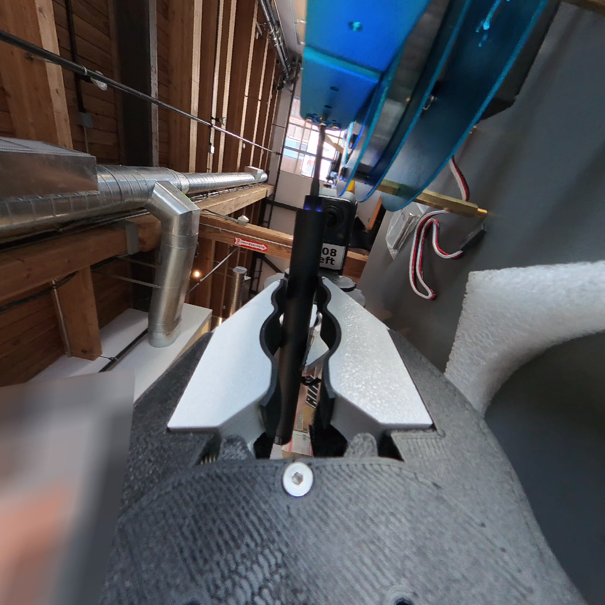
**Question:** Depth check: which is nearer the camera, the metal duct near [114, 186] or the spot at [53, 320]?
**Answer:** The metal duct near [114, 186]

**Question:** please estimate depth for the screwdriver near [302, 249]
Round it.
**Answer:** Around 13 cm

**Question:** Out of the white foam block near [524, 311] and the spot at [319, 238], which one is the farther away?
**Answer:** The spot at [319, 238]

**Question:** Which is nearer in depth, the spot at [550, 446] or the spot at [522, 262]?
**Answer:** The spot at [550, 446]

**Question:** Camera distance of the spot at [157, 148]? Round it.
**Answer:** Around 286 cm

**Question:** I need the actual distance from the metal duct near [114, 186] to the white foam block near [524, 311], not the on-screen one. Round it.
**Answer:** Around 256 cm

